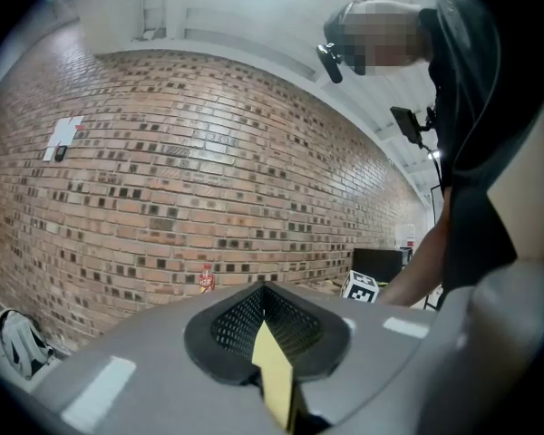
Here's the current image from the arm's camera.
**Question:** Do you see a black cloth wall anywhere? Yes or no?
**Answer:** No.

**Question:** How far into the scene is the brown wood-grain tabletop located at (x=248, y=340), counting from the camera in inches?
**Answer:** There isn't a brown wood-grain tabletop in this view.

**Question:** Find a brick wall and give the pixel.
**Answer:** (x=160, y=187)

